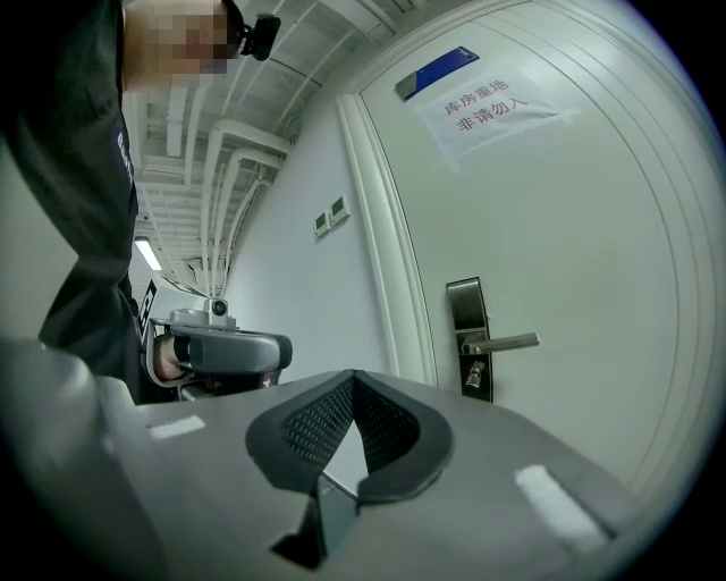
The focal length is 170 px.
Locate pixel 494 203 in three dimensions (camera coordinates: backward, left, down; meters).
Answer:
(-0.279, -0.267, -0.172)

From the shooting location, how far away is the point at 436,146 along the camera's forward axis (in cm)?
34.4

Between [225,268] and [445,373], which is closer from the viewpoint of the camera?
[445,373]

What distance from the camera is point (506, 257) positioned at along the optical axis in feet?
0.90

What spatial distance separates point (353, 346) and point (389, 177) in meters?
0.54

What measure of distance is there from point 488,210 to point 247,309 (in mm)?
2062

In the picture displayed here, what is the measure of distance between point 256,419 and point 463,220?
427 millimetres

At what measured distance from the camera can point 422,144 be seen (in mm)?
368

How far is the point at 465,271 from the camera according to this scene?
1.090 ft

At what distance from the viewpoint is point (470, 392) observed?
12.33 inches

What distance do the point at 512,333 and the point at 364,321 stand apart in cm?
38.6

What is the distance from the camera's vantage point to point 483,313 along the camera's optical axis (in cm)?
29.9

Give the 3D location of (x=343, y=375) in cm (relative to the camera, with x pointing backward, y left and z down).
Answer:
(-9.7, 1.2, 5.3)

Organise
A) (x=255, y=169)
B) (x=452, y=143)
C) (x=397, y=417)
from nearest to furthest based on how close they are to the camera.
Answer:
1. (x=397, y=417)
2. (x=452, y=143)
3. (x=255, y=169)

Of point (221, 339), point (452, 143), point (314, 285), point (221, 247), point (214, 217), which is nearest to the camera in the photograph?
point (221, 339)

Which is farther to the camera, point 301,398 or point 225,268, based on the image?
point 225,268

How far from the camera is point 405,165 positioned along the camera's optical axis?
0.41 m

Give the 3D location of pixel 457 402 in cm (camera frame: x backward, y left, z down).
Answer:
(-6.3, -4.3, 5.2)

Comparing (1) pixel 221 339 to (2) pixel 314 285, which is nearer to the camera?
(1) pixel 221 339

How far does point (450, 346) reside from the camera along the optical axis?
0.35 m

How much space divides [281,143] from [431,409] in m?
1.42

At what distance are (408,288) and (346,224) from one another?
32.2 centimetres

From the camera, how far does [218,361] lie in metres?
0.09
